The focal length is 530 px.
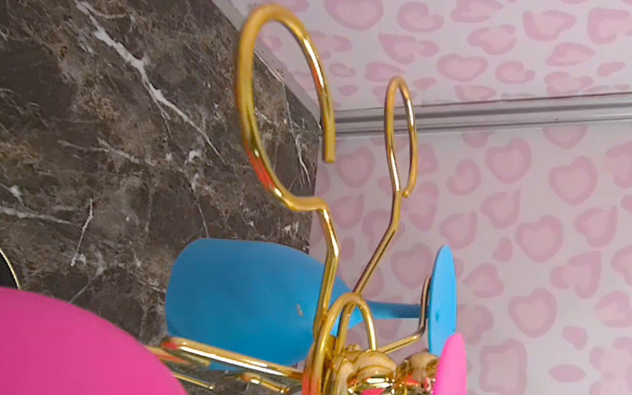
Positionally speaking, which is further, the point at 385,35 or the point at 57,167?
the point at 385,35

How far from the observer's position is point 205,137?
0.626 meters

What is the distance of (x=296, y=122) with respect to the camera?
0.824 meters

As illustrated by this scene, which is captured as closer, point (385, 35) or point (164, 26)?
point (164, 26)

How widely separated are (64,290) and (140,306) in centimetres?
8.2

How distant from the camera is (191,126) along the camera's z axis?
603 mm

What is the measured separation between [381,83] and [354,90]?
0.163 ft

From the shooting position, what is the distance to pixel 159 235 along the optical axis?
0.553 metres

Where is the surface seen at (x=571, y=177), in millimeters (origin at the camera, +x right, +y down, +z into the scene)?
(399, -29, 779)

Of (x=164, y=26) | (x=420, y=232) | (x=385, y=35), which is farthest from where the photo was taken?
(x=420, y=232)

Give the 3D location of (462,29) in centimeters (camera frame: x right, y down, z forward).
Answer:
(19.2, -19.8, 69.2)

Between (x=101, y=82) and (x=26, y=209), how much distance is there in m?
0.127

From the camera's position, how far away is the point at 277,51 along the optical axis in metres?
0.786

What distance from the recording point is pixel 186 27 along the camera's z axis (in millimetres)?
607

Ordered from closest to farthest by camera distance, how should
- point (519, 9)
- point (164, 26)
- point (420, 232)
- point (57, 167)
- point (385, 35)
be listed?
point (57, 167) → point (164, 26) → point (519, 9) → point (385, 35) → point (420, 232)

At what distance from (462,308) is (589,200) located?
0.250 m

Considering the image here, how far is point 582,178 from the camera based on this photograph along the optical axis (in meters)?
0.772

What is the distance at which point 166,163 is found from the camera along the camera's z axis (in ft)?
1.855

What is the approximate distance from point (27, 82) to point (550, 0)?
531 millimetres

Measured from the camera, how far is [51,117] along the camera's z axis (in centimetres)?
45.6

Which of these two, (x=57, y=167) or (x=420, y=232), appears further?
(x=420, y=232)

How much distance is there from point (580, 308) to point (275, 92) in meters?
0.528

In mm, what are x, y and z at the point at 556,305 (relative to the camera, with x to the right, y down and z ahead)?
(364, 152, 738)
